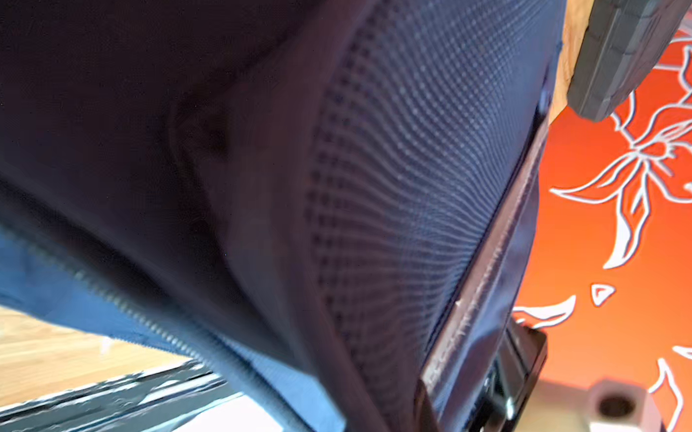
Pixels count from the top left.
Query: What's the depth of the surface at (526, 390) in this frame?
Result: approximately 0.218 m
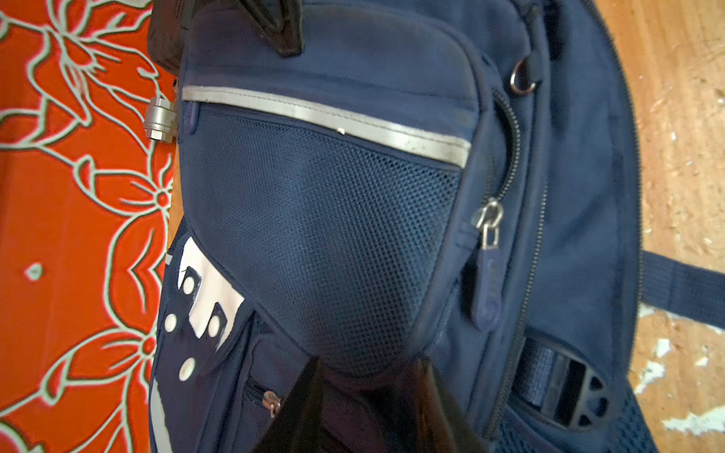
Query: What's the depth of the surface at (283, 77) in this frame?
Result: approximately 0.136 m
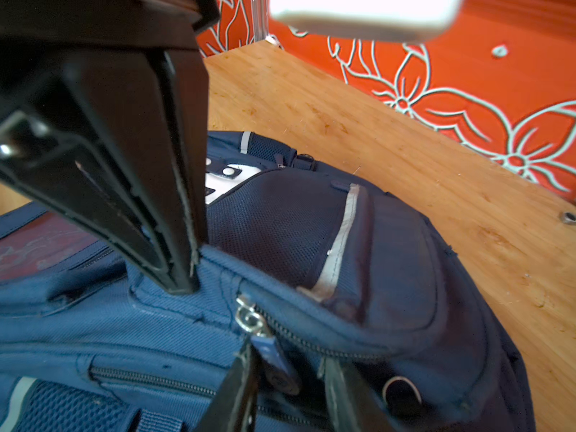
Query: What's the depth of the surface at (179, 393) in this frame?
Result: approximately 0.111 m
